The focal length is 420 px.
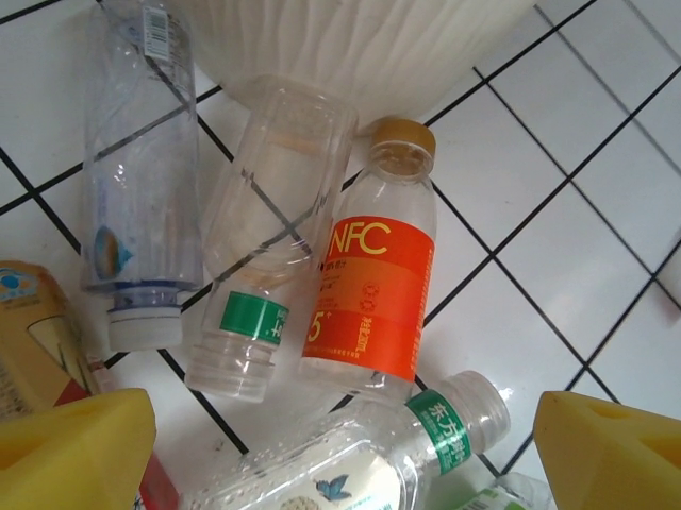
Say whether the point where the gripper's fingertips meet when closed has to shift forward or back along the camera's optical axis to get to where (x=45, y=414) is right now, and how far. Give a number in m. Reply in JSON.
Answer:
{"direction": "back", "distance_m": 0.017}

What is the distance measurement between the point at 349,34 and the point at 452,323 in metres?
0.179

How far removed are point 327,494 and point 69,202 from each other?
0.203 meters

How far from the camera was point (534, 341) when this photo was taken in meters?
0.283

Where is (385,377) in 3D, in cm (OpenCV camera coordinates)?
(2.1, 5.5, 19.1)

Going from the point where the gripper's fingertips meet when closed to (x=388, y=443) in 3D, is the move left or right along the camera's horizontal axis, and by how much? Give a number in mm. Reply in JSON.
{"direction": "right", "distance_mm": 22}

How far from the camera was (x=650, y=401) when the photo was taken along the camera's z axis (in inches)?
11.59

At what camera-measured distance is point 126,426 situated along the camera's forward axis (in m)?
0.082

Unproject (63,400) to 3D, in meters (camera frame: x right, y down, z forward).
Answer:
(-0.105, 0.055, 0.159)

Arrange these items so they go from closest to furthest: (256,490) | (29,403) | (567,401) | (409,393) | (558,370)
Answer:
(567,401) < (29,403) < (256,490) < (409,393) < (558,370)

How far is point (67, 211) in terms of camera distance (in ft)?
0.755

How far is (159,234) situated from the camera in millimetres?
200

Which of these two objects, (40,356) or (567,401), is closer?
(567,401)

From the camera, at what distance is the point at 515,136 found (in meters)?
0.321

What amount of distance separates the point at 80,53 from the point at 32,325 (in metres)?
0.178

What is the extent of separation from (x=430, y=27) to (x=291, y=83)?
81 mm

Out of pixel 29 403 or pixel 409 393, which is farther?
pixel 409 393

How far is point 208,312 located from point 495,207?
0.211 meters

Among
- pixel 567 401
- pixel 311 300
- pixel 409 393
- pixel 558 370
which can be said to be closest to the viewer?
pixel 567 401

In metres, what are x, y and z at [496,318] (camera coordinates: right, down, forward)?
(0.105, 0.041, 0.280)

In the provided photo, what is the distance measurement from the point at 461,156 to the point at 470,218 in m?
0.047

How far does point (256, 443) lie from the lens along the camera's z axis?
0.743ft

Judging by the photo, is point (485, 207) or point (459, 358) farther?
point (485, 207)

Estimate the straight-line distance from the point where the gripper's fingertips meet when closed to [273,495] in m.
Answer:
0.105

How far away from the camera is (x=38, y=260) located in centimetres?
22.1

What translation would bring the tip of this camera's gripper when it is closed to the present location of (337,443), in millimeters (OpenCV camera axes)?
(-2, 49, 94)

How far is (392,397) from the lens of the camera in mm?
198
